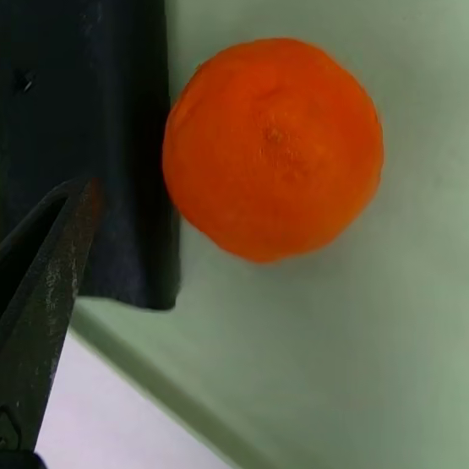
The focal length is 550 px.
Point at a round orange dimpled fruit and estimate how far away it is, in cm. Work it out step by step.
Location: (275, 129)
Endpoints: (205, 234), (339, 65)
Span in pixels = sqrt((339 - 205)**2 + (234 - 65)**2) = 216 px
Actual span ~ 6.5 cm
Depth = focal length * actual span / span in pixels = 550 * 6.5 / 216 = 16.6 cm
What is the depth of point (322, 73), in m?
0.161
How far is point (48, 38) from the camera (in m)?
0.195
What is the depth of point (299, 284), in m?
0.227
